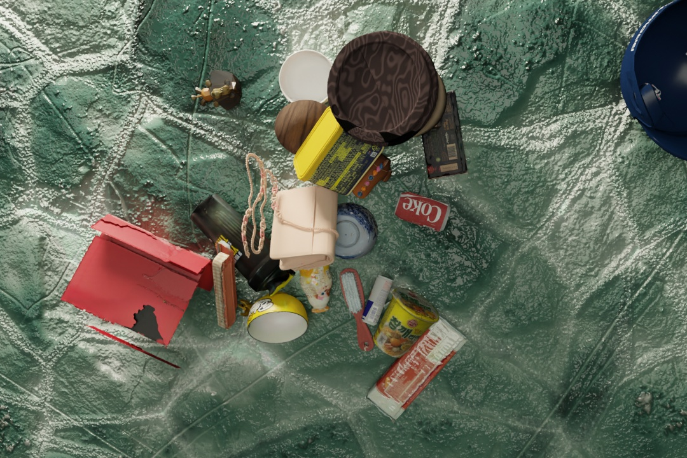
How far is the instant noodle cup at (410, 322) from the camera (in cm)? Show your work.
Opposite edges: (378, 347), (426, 299)
Real size parallel to the image plane ≈ 12.9 cm
Apparent size = √((426 − 378)² + (347 − 299)²) = 68 px
Focal length ≈ 580 px
Depth = focal length × real size / apparent size = 580 × 12.9 / 68 = 110.0 cm
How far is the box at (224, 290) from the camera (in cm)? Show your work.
Opposite edges: (220, 241), (228, 328)
Real size parallel to the image plane ≈ 16.5 cm
Apparent size = √((228 − 220)² + (328 − 241)²) = 87 px
Depth = focal length × real size / apparent size = 580 × 16.5 / 87 = 110.0 cm
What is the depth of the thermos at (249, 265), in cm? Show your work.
Opposite edges: (204, 199), (283, 287)
Real size parallel to the image plane ≈ 22.6 cm
Apparent size = √((283 − 204)² + (287 − 199)²) = 118 px
Depth = focal length × real size / apparent size = 580 × 22.6 / 118 = 111.1 cm
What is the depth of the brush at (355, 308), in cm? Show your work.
Opposite edges: (347, 268), (367, 351)
Real size parallel to the image plane ≈ 16.7 cm
Apparent size = √((367 − 347)² + (351 − 268)²) = 85 px
Depth = focal length × real size / apparent size = 580 × 16.7 / 85 = 114.0 cm
